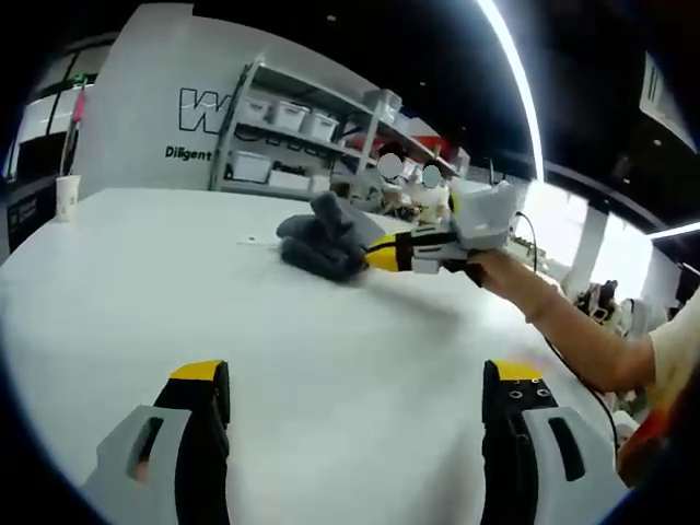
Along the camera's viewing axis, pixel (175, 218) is 36cm out.
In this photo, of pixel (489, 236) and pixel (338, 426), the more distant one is pixel (489, 236).
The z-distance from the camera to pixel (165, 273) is 19cm.
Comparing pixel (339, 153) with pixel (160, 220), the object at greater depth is pixel (339, 153).
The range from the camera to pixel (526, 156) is 360cm.
